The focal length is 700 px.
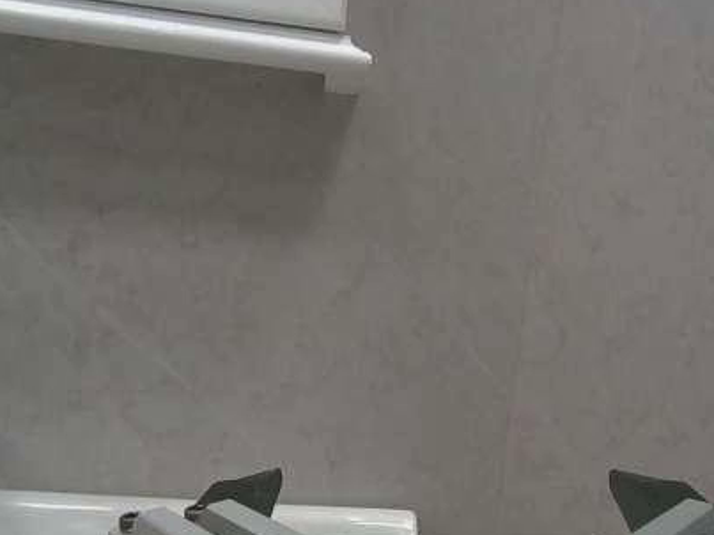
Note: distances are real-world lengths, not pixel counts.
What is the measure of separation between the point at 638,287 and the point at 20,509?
0.569 meters

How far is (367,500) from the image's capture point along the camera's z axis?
62.4cm

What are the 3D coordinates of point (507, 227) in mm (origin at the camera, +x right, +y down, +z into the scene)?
(131, -34, 597)

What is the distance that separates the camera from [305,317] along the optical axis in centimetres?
59.9

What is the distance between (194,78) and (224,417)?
0.283m

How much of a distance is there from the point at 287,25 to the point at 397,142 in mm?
150

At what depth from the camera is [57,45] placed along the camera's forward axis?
22.22 inches

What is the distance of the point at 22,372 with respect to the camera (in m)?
0.592

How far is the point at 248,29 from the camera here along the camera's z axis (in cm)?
46.5

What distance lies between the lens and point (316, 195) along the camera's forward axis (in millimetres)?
587

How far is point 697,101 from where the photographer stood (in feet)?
1.934

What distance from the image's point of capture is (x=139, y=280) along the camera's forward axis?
0.588 meters

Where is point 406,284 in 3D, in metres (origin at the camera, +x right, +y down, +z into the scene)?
(0.043, 0.015, 0.600)

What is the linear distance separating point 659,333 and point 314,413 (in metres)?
0.324

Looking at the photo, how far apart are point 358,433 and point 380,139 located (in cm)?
25.8

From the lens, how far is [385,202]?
591 mm

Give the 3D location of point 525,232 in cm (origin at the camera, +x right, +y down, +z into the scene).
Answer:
(14.7, -3.0, 59.8)

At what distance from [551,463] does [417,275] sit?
222 millimetres
